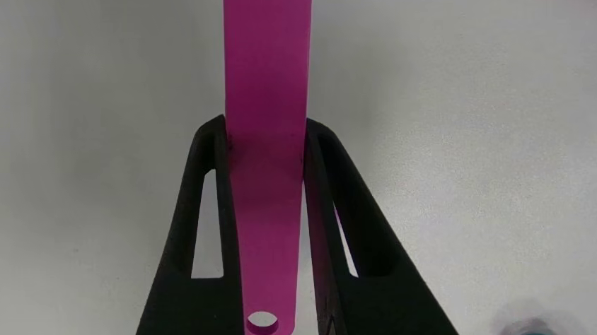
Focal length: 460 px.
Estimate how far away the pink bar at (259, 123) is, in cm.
11.5
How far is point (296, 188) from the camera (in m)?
0.121
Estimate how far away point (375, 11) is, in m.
0.137
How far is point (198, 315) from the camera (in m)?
0.073
